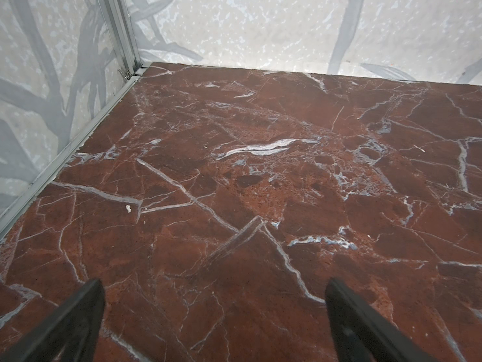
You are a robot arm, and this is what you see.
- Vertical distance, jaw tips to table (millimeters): 75
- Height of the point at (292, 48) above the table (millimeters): 21
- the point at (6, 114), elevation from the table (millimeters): 32
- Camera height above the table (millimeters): 178
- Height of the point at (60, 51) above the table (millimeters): 57
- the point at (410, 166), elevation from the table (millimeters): 0
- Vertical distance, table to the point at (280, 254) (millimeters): 0
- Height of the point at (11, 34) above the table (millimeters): 95
